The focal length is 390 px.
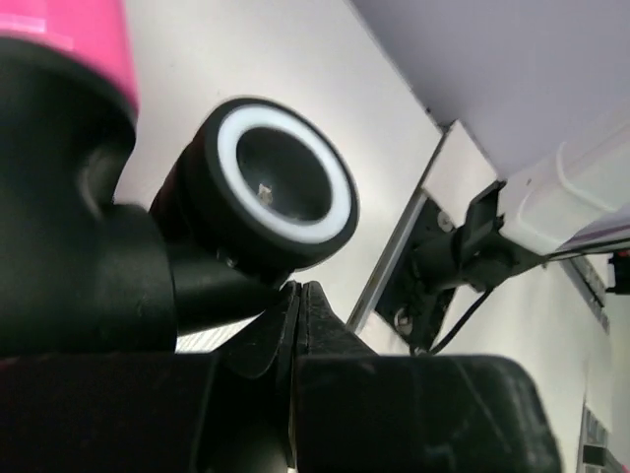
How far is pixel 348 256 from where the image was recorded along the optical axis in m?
0.408

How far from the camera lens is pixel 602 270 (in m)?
0.896

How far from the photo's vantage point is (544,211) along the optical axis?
0.296m

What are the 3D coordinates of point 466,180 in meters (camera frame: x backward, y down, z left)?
(-0.597, -0.085, -0.235)

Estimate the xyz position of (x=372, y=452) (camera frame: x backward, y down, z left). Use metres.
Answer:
(-0.029, 0.016, -0.004)

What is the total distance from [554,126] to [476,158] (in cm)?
11.8

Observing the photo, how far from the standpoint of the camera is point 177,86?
336 mm

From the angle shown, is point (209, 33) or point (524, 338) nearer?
point (209, 33)

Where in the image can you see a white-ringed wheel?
(286, 188)

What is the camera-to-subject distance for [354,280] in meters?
0.405

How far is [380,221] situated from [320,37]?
0.796 feet

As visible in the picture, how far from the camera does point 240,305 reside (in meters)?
0.122

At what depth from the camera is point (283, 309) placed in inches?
4.28

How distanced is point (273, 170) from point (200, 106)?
25.3 cm

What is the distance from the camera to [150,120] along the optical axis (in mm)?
308

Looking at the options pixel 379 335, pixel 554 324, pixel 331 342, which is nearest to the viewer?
pixel 331 342

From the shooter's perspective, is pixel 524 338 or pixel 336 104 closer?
pixel 336 104

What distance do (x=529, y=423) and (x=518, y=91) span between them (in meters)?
0.651
